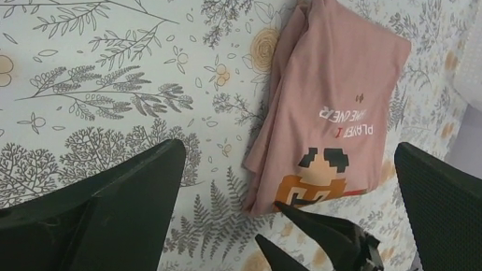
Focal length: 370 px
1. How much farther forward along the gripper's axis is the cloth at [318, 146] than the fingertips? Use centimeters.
13.1 centimetres
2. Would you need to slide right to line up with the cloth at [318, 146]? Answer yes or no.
yes
